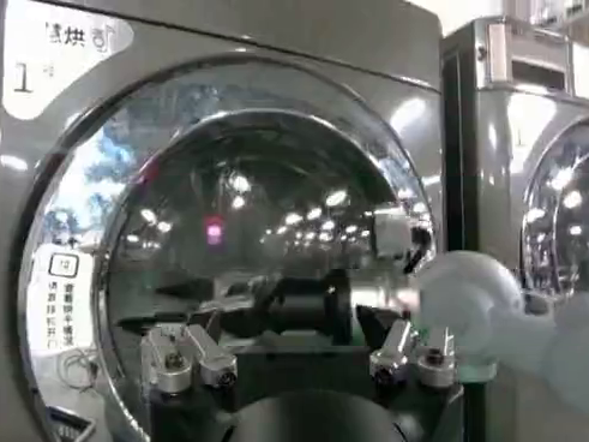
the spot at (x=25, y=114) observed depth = 39.5 centimetres
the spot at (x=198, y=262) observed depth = 47.7 centimetres
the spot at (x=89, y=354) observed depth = 39.6 centimetres
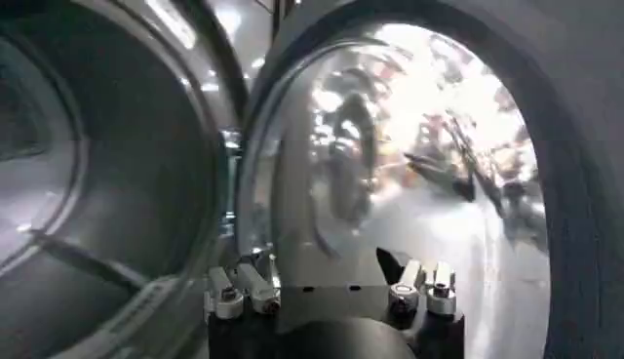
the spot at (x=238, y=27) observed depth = 48.3 centimetres
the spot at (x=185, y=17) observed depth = 42.0 centimetres
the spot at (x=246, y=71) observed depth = 51.6 centimetres
